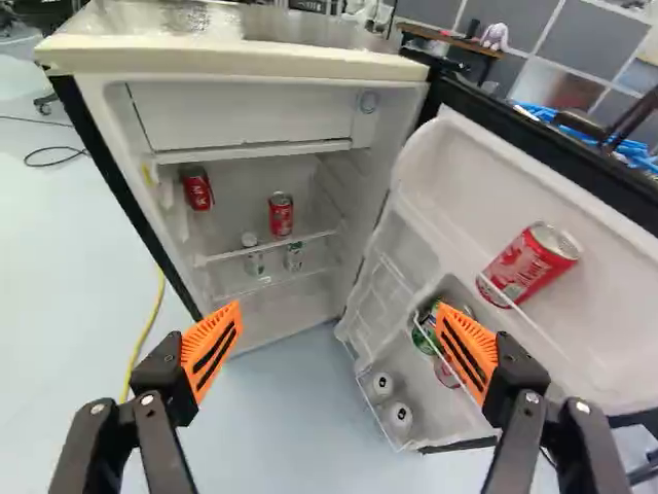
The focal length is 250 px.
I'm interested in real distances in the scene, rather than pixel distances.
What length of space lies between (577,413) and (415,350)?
464 mm

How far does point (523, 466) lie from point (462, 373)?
2.54 inches

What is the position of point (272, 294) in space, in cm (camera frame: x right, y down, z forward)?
(-24.5, 13.3, 89.7)

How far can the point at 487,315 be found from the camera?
371mm

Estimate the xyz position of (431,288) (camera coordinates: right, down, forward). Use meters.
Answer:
(0.150, 0.049, 0.403)

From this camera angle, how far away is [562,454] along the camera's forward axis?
0.10m

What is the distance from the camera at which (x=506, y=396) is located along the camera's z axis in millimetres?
111

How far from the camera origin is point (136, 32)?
0.25 m

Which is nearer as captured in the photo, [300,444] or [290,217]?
[290,217]

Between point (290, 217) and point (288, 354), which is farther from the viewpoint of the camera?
point (288, 354)

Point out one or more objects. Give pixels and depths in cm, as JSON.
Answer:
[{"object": "fridge", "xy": [231, 61], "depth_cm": 25.3}]

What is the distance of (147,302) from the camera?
2.849ft

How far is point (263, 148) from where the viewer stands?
0.43 m

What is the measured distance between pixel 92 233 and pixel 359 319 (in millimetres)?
1185

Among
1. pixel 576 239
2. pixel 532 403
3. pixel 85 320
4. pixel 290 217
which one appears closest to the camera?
pixel 532 403

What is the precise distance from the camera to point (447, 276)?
37.5cm

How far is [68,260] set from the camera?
35.98 inches

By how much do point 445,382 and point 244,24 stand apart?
645mm
